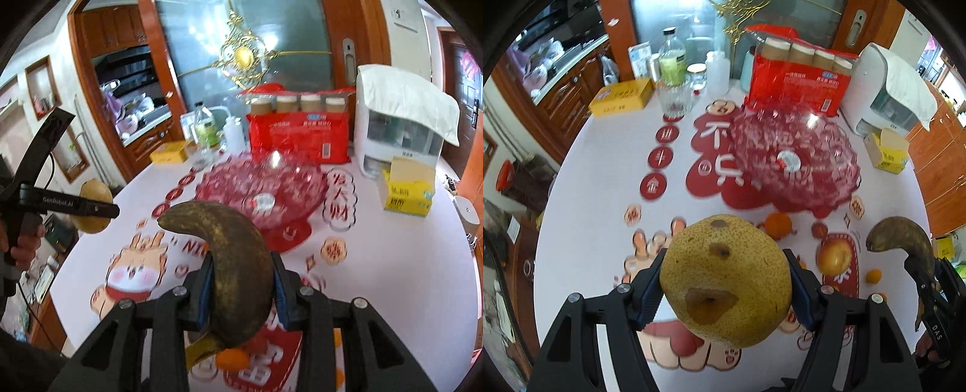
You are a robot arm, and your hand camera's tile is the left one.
Prompt: the depth at pixel (172, 286), in cm?
Response: 30.5

Prompt: the depth at pixel (189, 322), in cm?
Response: 6.5

Prompt: the depth at pixel (232, 349), in cm?
Response: 18.7

Prompt: the depth at pixel (235, 166), in cm?
Response: 46.3

Prompt: the depth at pixel (174, 94), in cm?
Response: 64.0

Prompt: the depth at pixel (353, 307), in cm?
Response: 6.4

Prompt: From this vantage point, how far off is pixel (122, 205), in cm?
Response: 54.2

Prompt: Tell me the distance between pixel (189, 322) and pixel (172, 286). Measure in cm.
Response: 28.0

